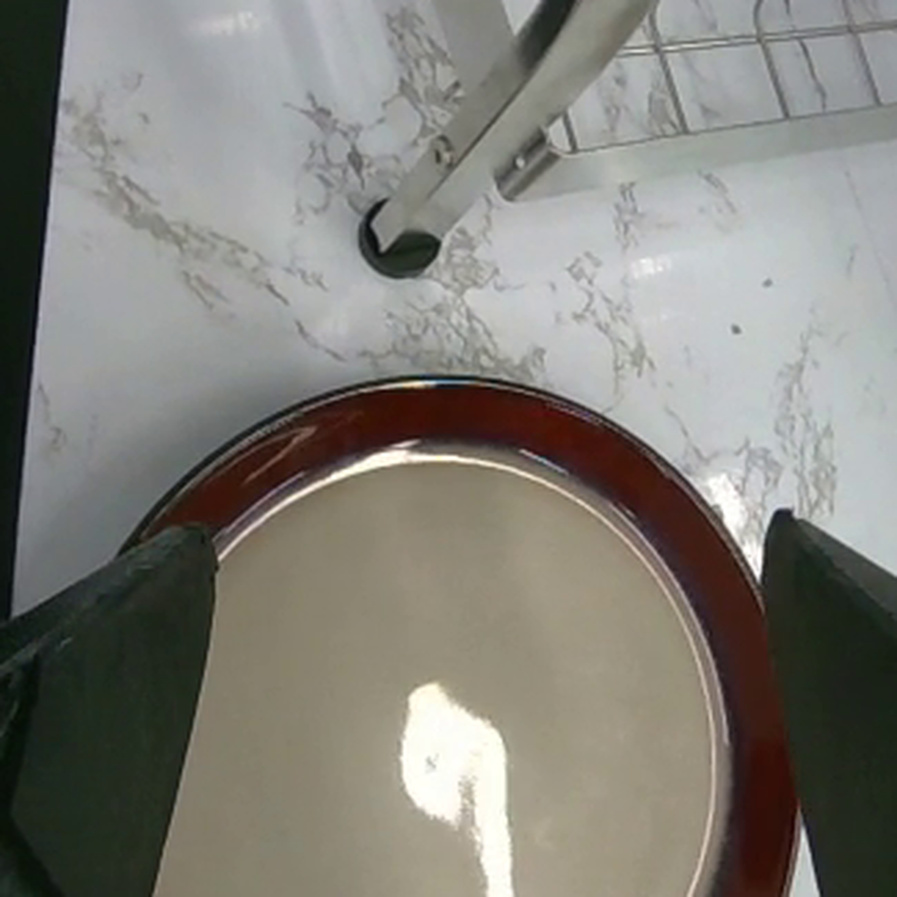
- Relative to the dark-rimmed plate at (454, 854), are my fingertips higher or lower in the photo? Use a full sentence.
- In the photo, the fingertips appear higher than the dark-rimmed plate at (454, 854).
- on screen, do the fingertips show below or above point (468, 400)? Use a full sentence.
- The fingertips appear below point (468, 400) in the image.
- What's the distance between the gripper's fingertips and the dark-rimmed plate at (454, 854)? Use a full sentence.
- The gap between the jaw tips and the dark-rimmed plate at (454, 854) is about 6.7 inches.
